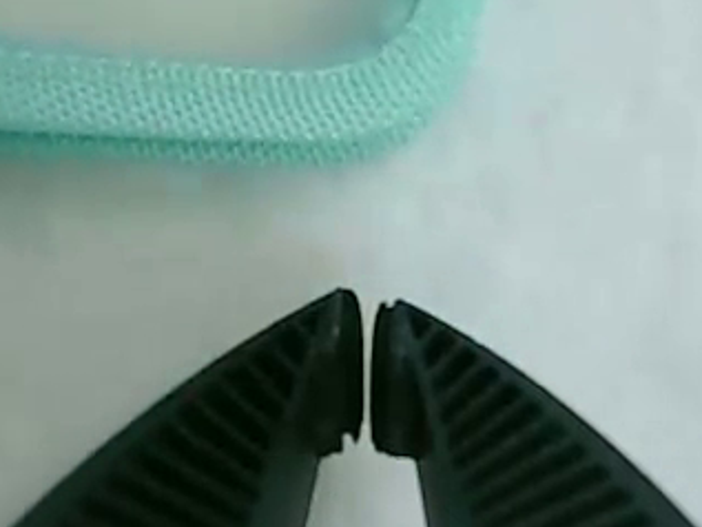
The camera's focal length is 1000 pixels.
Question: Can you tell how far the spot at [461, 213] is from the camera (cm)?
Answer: 16.8 centimeters

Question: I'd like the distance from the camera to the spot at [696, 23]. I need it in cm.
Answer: 17.2 centimeters

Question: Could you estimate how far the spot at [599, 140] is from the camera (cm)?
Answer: 16.9 centimeters

